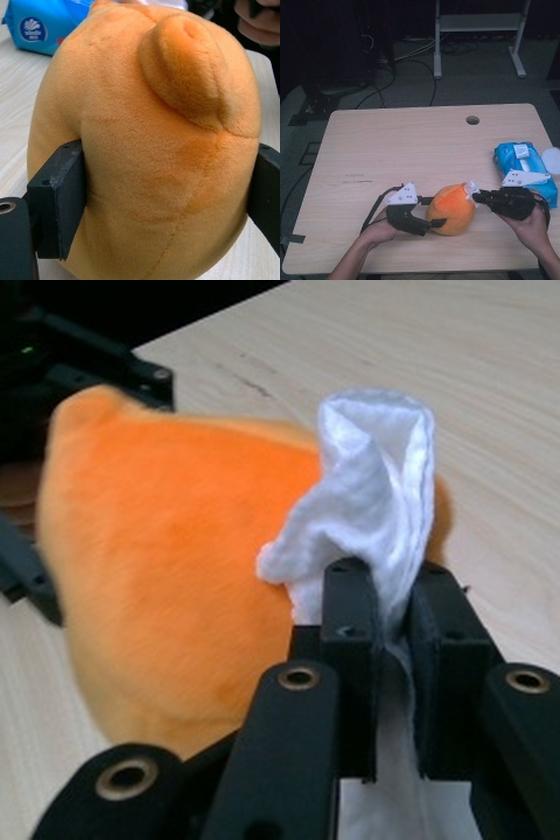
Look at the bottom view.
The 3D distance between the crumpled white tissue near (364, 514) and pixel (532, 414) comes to 10.6 inches.
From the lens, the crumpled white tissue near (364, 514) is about 4.0 inches away.
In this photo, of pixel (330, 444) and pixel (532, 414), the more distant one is pixel (532, 414).
